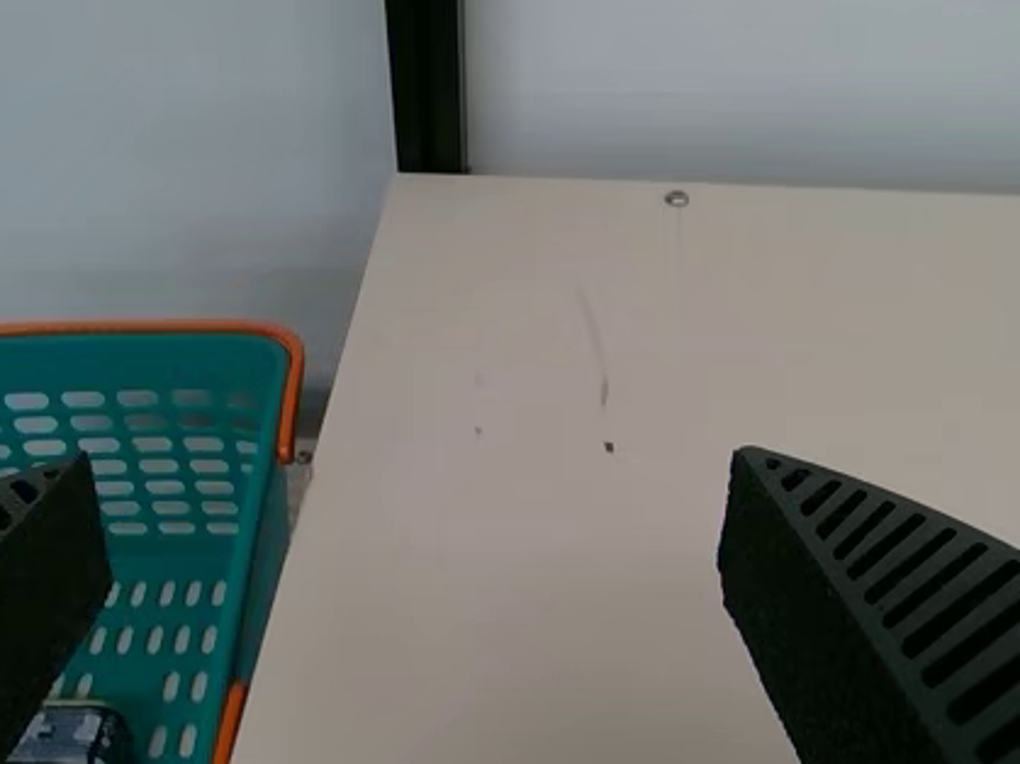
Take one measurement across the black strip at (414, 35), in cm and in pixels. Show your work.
True size ≈ 3.9 cm
Endpoints: (389, 36), (462, 34)
Apparent size = √((462 - 389)² + (36 - 34)²) = 73 px
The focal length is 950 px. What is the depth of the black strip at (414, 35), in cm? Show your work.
Distance = focal length × true size / apparent size = 950 × 3.9 / 73 = 50.8 cm
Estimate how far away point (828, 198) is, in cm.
54.9
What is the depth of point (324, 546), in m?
0.382
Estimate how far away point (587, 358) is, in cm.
45.7
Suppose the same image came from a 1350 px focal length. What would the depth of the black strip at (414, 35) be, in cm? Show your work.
Distance = focal length × true size / apparent size = 1350 × 3.9 / 73 = 72.1 cm
